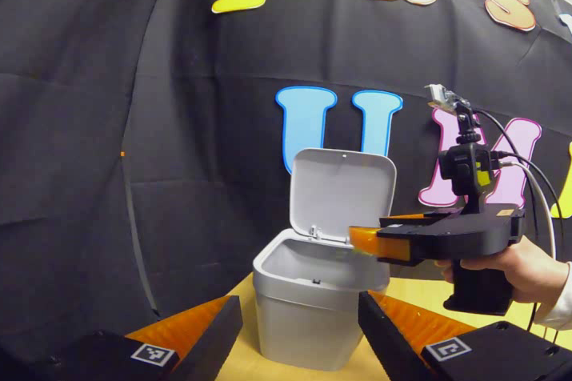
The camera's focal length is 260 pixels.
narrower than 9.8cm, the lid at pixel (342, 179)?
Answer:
no
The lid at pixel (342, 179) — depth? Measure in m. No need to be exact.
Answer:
approximately 0.48m
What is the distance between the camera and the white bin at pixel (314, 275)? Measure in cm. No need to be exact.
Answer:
approximately 56cm
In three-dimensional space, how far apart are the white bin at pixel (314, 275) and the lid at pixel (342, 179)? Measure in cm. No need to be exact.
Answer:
approximately 28cm
